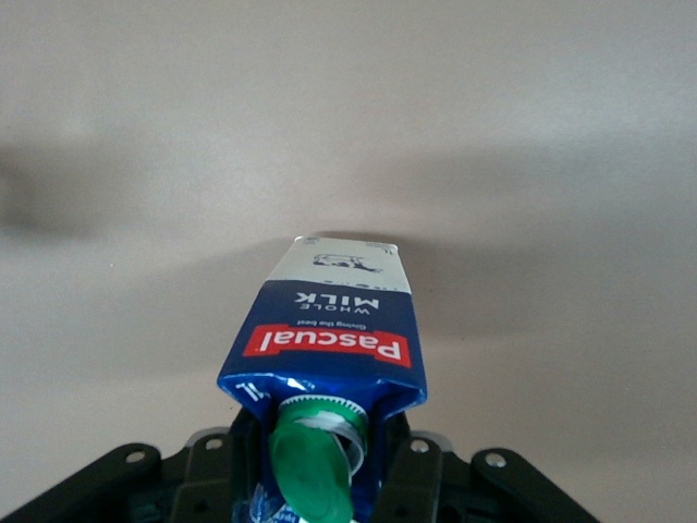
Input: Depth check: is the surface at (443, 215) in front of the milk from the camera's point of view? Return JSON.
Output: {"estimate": false}
